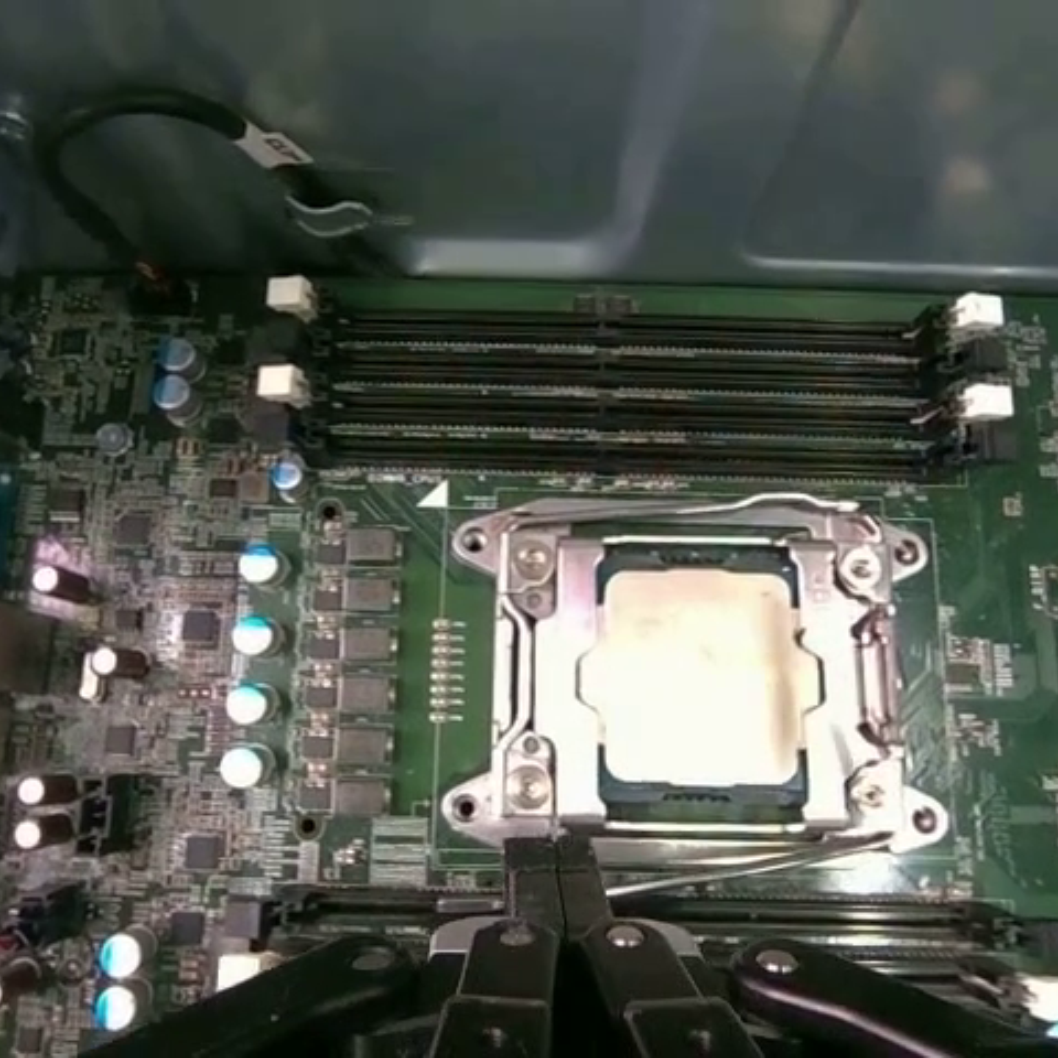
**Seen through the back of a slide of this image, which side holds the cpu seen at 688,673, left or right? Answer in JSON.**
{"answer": "left"}

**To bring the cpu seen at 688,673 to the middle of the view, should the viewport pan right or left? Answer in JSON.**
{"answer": "right"}

